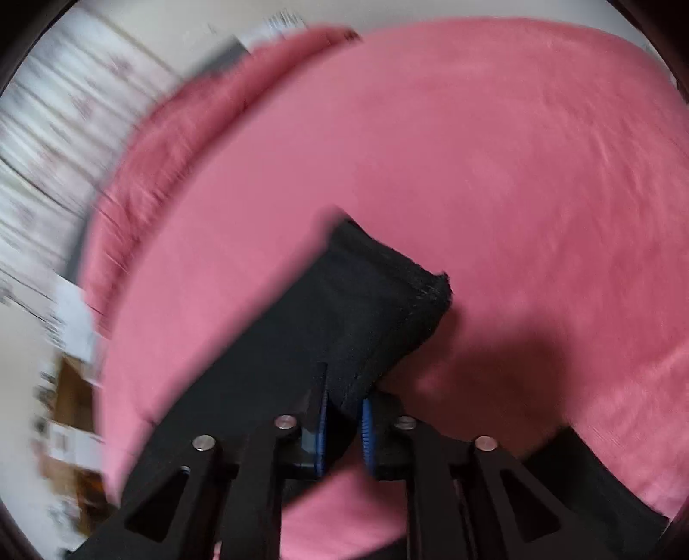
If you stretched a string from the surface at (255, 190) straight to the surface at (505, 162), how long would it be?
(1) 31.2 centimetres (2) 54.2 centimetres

(1) 31.2 centimetres

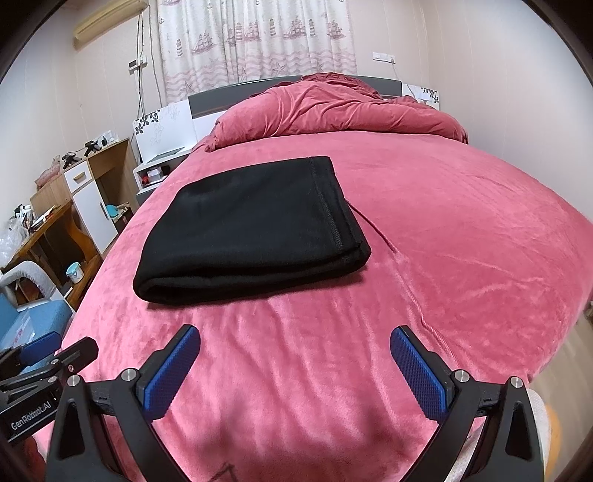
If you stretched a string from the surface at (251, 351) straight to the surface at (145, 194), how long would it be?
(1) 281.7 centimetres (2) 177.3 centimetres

(2) 177.3 centimetres

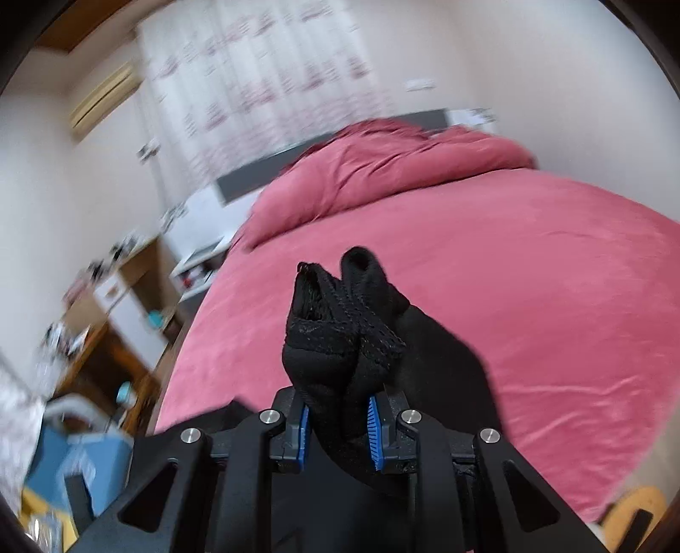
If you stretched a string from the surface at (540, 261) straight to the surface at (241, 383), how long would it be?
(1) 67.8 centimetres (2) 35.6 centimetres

(1) 67.8 centimetres

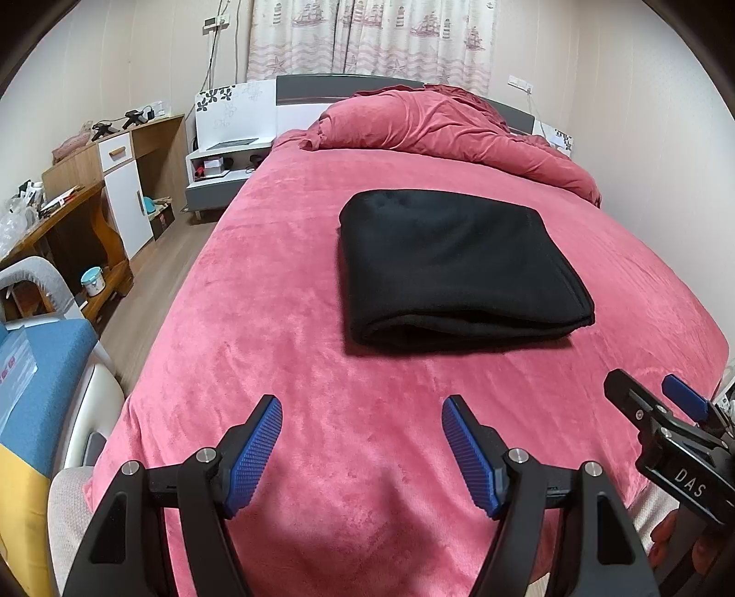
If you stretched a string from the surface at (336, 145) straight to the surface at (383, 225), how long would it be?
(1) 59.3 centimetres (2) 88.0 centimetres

(2) 88.0 centimetres

